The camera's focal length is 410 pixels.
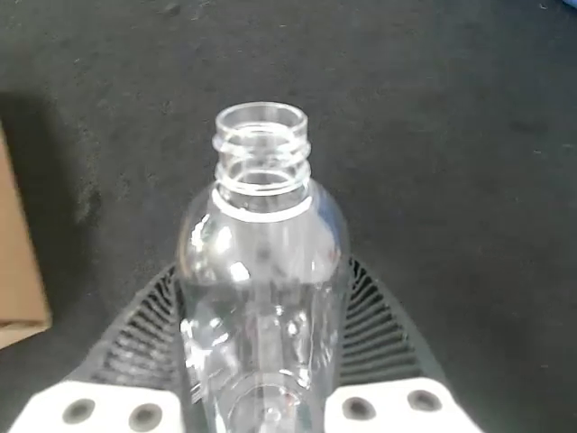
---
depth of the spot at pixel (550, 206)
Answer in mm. 190
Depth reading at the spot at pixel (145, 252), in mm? 212
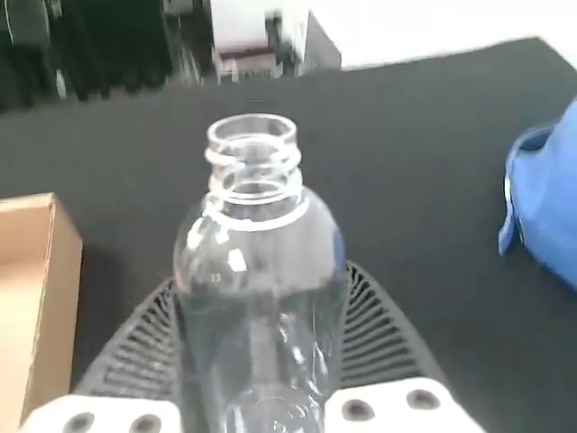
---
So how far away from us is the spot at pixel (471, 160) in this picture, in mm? 338
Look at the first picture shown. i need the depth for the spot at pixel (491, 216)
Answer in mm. 193
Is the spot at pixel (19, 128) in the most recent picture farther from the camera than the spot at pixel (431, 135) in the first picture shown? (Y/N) Y
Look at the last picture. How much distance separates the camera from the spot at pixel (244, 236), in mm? 101
